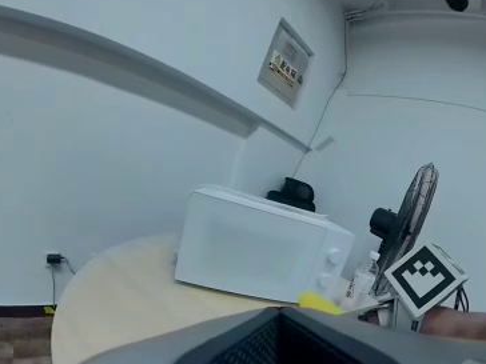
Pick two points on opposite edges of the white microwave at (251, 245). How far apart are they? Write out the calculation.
True span ≈ 45.2 cm
Edge pixels: (182, 230), (343, 265)
Apparent span = √((343 − 182)² + (265 − 230)²) = 165 px
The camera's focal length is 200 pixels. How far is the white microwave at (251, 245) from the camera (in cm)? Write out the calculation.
Distance = focal length × true span ÷ apparent span = 200 × 45.2 ÷ 165 = 54.8 cm
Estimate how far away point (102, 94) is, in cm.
72.8
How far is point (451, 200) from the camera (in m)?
1.20
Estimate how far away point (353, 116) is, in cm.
169.5
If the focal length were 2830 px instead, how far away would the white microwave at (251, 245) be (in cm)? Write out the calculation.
Distance = focal length × true span ÷ apparent span = 2830 × 45.2 ÷ 165 = 775.2 cm
